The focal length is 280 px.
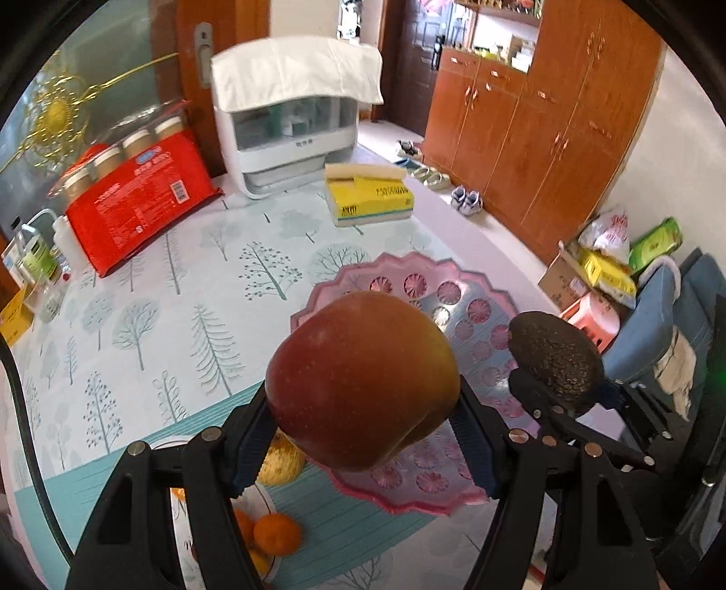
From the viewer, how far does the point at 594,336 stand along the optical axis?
38.12 inches

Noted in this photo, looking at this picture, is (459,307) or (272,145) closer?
(459,307)

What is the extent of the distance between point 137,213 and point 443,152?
2.081 metres

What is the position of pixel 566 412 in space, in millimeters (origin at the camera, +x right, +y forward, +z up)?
(102, 104, -52)

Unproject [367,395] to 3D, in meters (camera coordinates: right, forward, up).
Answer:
(0.002, 0.077, -0.025)

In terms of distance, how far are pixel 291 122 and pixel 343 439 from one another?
493 millimetres

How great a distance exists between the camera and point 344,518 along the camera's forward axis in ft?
0.719

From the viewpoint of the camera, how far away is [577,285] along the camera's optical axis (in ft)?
3.871

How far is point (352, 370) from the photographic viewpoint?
78mm

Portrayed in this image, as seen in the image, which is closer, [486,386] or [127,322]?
[486,386]

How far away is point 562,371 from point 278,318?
30.8cm

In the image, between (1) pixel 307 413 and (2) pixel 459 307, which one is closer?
(1) pixel 307 413

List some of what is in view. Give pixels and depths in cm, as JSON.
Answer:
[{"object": "yellow tissue box", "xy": [370, 195], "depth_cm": 41.7}, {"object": "white appliance", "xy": [291, 136], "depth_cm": 40.5}, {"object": "red apple", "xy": [361, 381], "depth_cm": 7.7}, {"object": "red package", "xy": [141, 204], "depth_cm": 34.8}, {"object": "pink scalloped tray", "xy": [477, 313], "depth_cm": 31.9}, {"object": "white plate", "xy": [268, 499], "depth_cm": 22.2}]

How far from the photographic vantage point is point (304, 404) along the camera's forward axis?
0.261ft

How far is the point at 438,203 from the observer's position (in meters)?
0.511

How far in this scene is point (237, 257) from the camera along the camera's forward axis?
0.396 meters

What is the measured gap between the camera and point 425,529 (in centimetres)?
21.4
